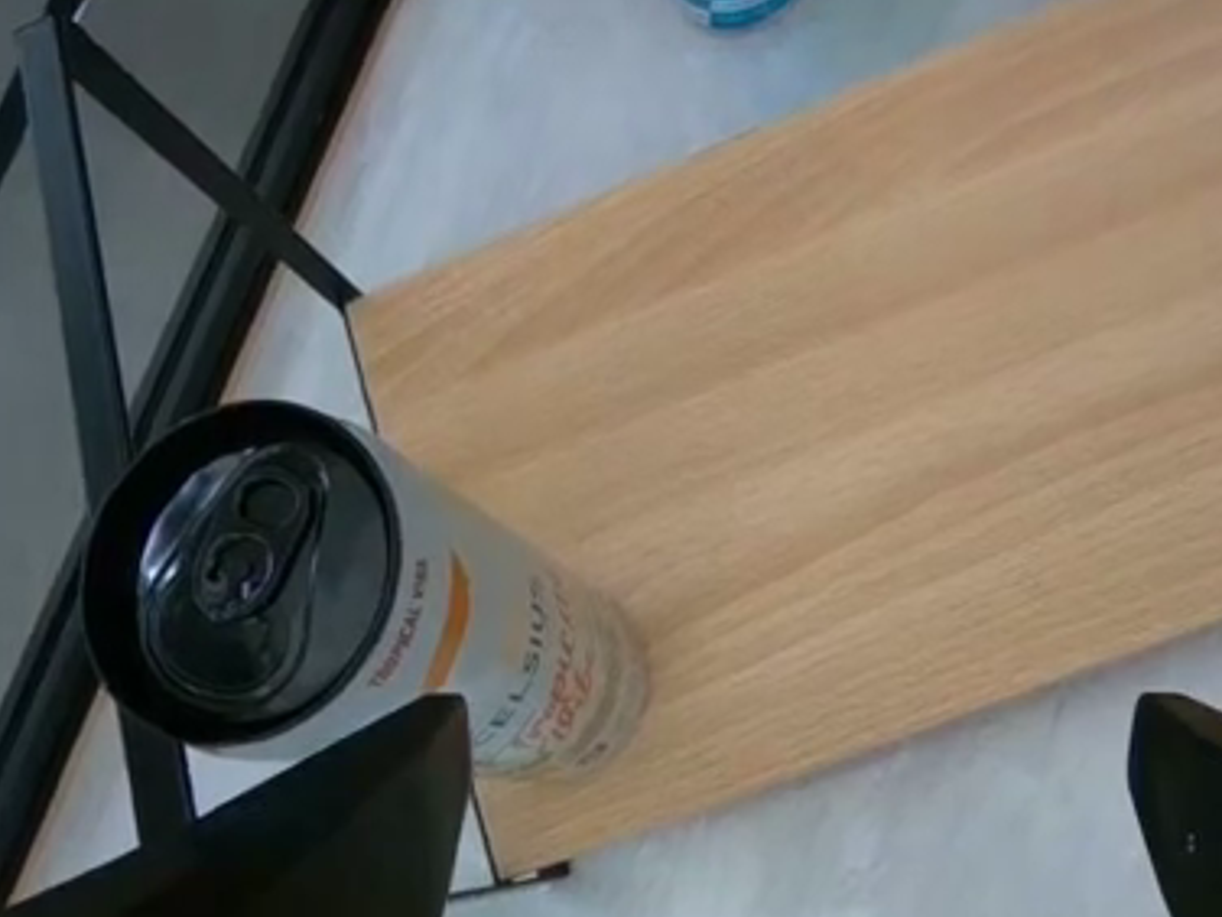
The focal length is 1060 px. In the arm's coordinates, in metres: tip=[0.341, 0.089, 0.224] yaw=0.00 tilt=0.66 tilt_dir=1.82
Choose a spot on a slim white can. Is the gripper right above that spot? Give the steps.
Slim white can: pixel (375, 629)
Where the gripper would land: (870, 820)
Error right in the picture: about -0.064 m
Error up in the picture: about 0.021 m
Picture right, in the arm's axes = (cos(yaw), sin(yaw)) = (cos(0.00), sin(0.00)) = (1.000, 0.000)
Picture up, in the arm's axes = (-sin(yaw), cos(yaw)) = (0.000, 1.000)
Move = error right * picture right + error up * picture up = -0.064 * (1.000, 0.000) + 0.021 * (0.000, 1.000) = (-0.064, 0.021) m
New position = tip + move = (0.341, 0.089) + (-0.064, 0.021) = (0.277, 0.110) m
Length of the move = sqrt((-0.064)^2 + 0.021^2) = 0.067 m
Lined up (within 0.02 m)? 0.067 >= 0.02, so no
